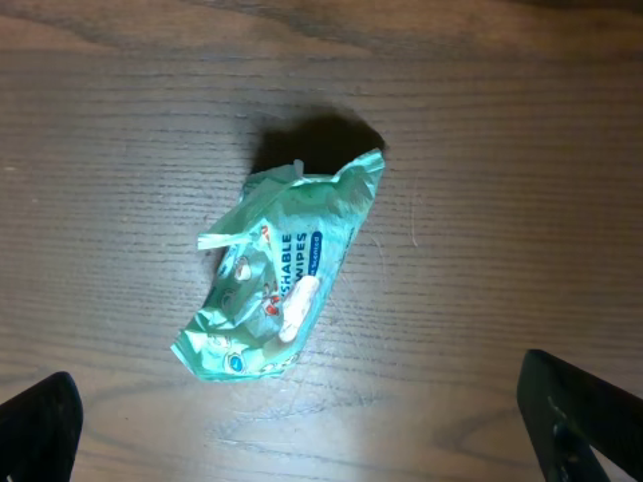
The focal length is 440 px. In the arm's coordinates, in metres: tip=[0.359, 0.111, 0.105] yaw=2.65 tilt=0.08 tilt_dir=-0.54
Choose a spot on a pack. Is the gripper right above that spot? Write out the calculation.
Pack: at (279, 271)
Where the gripper would land: (301, 257)
Error right in the picture ≈ -0.008 m
Error up in the picture ≈ -0.006 m
Picture right, in the arm's axes = (cos(yaw), sin(yaw)) = (cos(2.65), sin(2.65)) = (-0.882, 0.472)
Picture up, in the arm's axes = (-sin(yaw), cos(yaw)) = (-0.472, -0.882)
Move = error right × picture right + error up × picture up = -0.008 × (-0.882, 0.472) + (-0.006) × (-0.472, -0.882) = (0.010, 0.002) m
Target = tip + move = (0.359, 0.111) + (0.010, 0.002) = (0.369, 0.113) m
Length of the move = √(0.010² + 0.002²) = 0.010 m
Lined up (within 0.02 m)? 0.010 < 0.02, so yes
